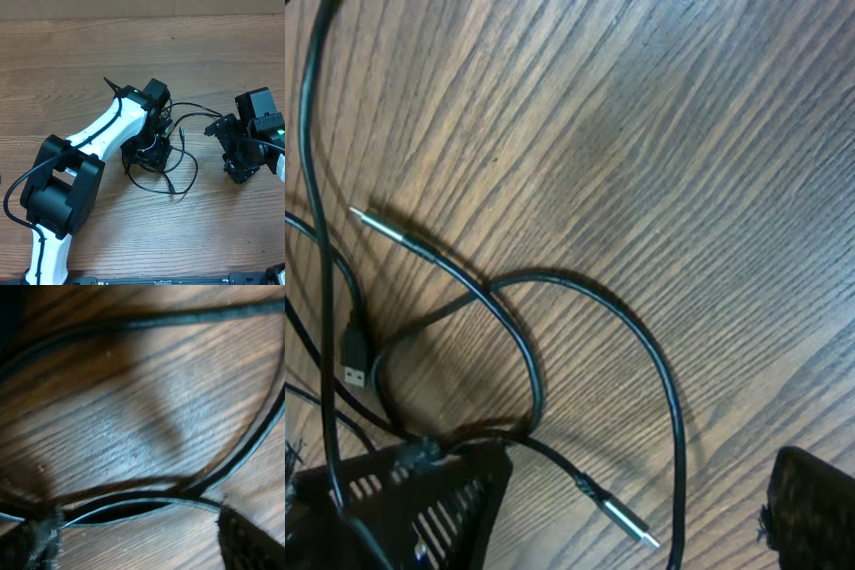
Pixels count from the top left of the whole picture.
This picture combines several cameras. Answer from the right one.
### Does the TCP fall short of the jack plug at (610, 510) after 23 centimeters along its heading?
No.

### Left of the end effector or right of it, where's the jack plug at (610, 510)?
Right.

